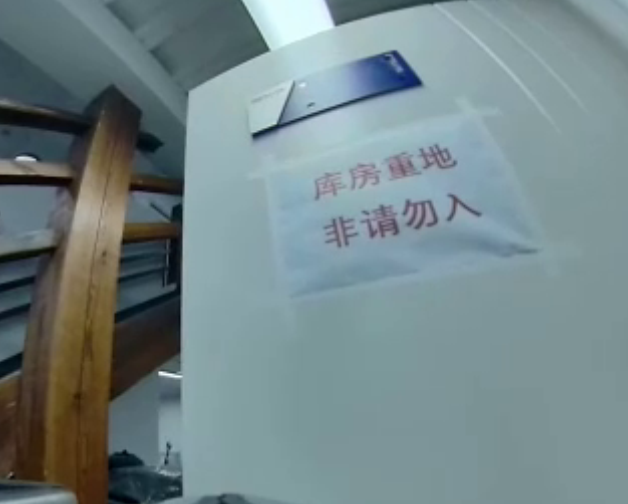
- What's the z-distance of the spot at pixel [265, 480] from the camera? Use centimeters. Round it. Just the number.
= 26
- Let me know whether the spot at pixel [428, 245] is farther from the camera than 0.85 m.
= Nope
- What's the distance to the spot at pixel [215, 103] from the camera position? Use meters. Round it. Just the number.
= 0.60
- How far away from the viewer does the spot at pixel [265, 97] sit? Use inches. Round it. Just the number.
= 22
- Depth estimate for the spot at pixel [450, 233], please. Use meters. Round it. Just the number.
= 0.35
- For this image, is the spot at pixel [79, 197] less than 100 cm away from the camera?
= Yep
